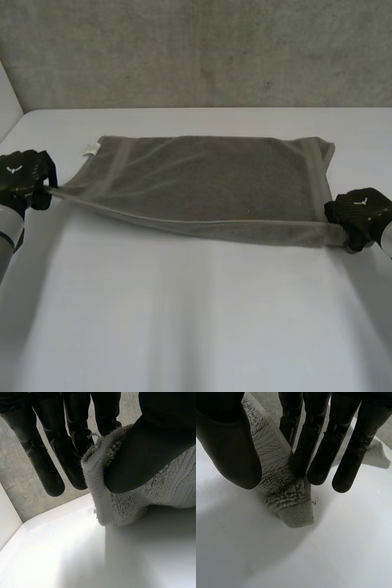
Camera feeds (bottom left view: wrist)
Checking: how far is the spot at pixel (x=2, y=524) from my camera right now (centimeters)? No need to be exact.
I'd say 48 cm.

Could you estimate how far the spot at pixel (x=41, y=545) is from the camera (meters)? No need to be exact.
I'd say 0.34 m.

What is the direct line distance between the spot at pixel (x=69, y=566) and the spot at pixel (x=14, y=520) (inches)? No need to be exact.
Best guess: 16 in.

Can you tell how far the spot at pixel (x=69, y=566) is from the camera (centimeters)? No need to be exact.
It's about 23 cm away.

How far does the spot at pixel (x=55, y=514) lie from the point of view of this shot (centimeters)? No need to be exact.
About 52 cm.

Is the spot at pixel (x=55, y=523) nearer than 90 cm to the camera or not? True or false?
True.

